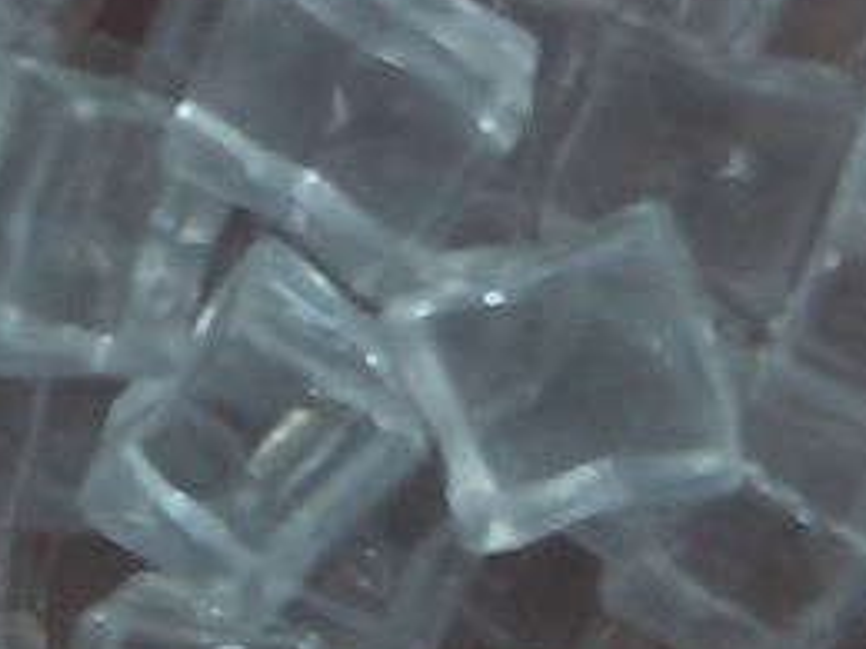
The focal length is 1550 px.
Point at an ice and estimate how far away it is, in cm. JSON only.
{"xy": [564, 371], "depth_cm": 14.0}
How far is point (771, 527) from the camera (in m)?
0.145
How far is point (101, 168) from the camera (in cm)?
14.3
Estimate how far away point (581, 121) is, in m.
0.142
